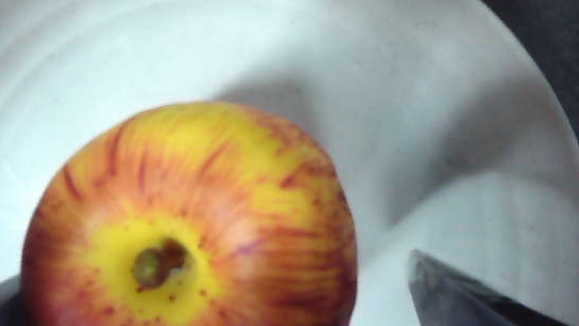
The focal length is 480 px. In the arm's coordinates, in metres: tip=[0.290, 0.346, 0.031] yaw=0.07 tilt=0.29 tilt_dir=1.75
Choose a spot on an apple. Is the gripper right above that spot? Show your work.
Apple: pixel (189, 263)
Spot straight below the gripper: (245, 263)
Offset right in the image ≈ -0.009 m
Offset up in the image ≈ 0.013 m
Image right, in the arm's axes = (cos(yaw), sin(yaw)) = (cos(0.07), sin(0.07)) = (0.998, 0.070)
Image up, in the arm's axes = (-sin(yaw), cos(yaw)) = (-0.070, 0.998)
Move = offset right · image right + offset up · image up = -0.009 · (0.998, 0.070) + 0.013 · (-0.070, 0.998) = (-0.010, 0.012) m
Target = tip + move = (0.290, 0.346) + (-0.010, 0.012) = (0.280, 0.358) m
Distance to move = √((-0.010)² + 0.012²) = 0.016 m
Lined up (within 0.02 m)? 0.016 < 0.02, so yes
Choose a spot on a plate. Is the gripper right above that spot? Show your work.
Plate: pixel (376, 45)
Spot straight below the gripper: (245, 263)
Offset right in the image ≈ 0.036 m
Offset up in the image ≈ 0.062 m
Image right, in the arm's axes = (cos(yaw), sin(yaw)) = (cos(0.07), sin(0.07)) = (0.998, 0.070)
Image up, in the arm's axes = (-sin(yaw), cos(yaw)) = (-0.070, 0.998)
Move = offset right · image right + offset up · image up = 0.036 · (0.998, 0.070) + 0.062 · (-0.070, 0.998) = (0.032, 0.064) m
Target = tip + move = (0.290, 0.346) + (0.032, 0.064) = (0.322, 0.410) m
Distance to move = √(0.032² + 0.064²) = 0.072 m
Lined up (within 0.02 m)? 0.072 ≥ 0.02, so no
